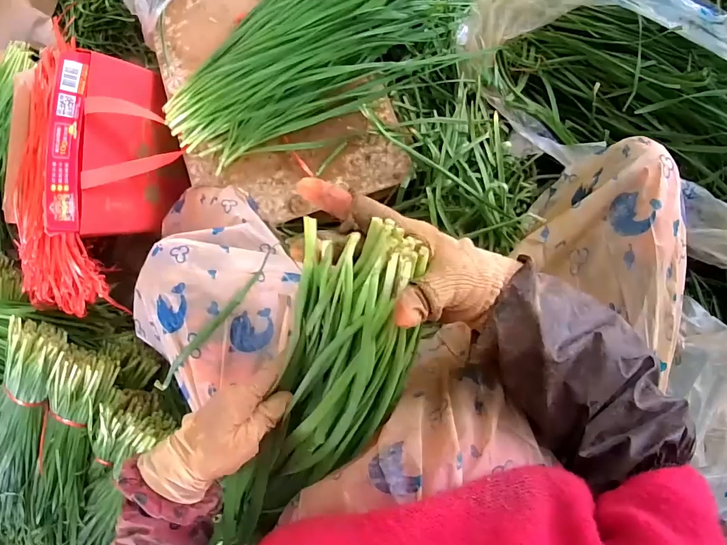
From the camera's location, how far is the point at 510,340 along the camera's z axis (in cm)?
30.8

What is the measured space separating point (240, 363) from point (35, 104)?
1.657 feet

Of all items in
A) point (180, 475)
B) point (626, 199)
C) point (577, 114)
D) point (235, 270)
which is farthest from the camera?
point (577, 114)

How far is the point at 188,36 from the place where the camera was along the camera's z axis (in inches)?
22.58

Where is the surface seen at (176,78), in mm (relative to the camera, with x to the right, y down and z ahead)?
(-283, -312, 585)

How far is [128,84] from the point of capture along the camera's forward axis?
21.74 inches

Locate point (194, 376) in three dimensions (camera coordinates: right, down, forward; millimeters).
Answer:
(-180, 116, 434)

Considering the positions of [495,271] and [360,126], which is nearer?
[495,271]

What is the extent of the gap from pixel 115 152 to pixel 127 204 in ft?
0.29

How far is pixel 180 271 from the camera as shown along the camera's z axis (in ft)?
1.45

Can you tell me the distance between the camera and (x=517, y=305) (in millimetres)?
301

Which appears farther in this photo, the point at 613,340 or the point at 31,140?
the point at 31,140

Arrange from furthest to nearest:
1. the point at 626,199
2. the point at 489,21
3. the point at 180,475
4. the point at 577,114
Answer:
1. the point at 577,114
2. the point at 489,21
3. the point at 626,199
4. the point at 180,475

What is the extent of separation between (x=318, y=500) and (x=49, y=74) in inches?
26.52

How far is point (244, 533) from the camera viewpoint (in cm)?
34.1

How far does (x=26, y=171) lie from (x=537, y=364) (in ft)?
2.26

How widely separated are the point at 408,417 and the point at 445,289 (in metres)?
0.11

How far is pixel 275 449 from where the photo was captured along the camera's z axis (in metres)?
0.36

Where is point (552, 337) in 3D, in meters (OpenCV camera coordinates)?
(0.141, 0.047, 0.291)

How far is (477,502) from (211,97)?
53.9cm

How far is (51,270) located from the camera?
19.68 inches

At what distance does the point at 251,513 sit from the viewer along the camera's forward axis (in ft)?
1.13

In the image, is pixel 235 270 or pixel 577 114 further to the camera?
pixel 577 114
